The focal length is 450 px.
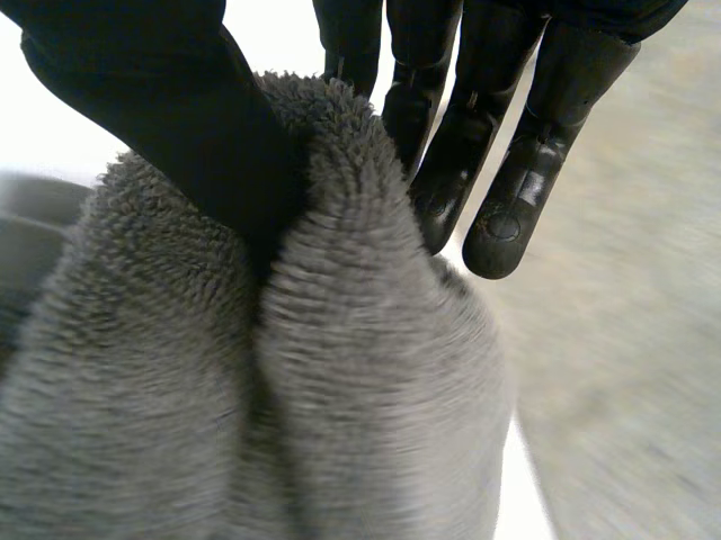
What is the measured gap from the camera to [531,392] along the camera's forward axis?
0.624 meters

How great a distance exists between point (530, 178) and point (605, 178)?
0.641 m

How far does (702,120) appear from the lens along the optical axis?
62.0cm

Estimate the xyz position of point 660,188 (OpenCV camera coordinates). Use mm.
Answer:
(429, -110, 621)

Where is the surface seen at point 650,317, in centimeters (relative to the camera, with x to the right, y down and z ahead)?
(38.4, 6.7, 57.4)

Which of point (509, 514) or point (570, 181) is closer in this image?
point (509, 514)

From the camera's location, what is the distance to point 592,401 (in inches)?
22.79

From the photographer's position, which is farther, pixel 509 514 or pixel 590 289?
pixel 590 289

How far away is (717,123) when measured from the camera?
0.608 meters

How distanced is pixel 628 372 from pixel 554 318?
11.4cm

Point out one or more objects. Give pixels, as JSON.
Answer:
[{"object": "cloth", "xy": [338, 394]}]

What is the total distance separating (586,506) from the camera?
1.782 ft

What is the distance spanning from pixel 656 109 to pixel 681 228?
0.200 m

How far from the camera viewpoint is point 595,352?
23.44 inches

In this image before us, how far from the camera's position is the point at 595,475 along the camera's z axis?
1.801 feet

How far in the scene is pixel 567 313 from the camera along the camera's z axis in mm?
632

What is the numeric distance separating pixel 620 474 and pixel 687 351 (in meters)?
0.172

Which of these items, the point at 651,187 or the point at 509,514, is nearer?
the point at 509,514
